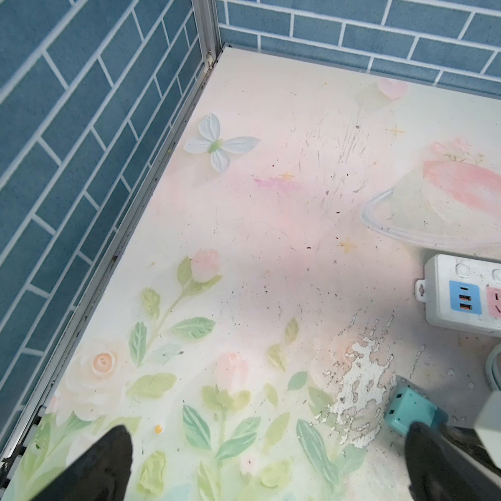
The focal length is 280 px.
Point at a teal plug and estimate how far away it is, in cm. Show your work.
Position in the image: (411, 409)
Edges: (400, 433), (426, 398)
Span in the image = √((426 − 400)² + (433 − 398)²) = 44 px
True span ≈ 4.3 cm
Distance = focal length × true span / span in the image = 280 × 4.3 / 44 = 27.4 cm
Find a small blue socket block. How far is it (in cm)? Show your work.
Position in the image: (464, 293)
Edges: (450, 294), (480, 300)
Span in the image = √((480 − 450)² + (300 − 294)²) = 31 px
True span ≈ 3.4 cm
Distance = focal length × true span / span in the image = 280 × 3.4 / 31 = 30.7 cm
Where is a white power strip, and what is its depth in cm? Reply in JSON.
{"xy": [489, 298], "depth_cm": 32.5}
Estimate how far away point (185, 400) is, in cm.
31.4
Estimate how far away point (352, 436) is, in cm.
30.1
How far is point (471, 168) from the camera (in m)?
0.436
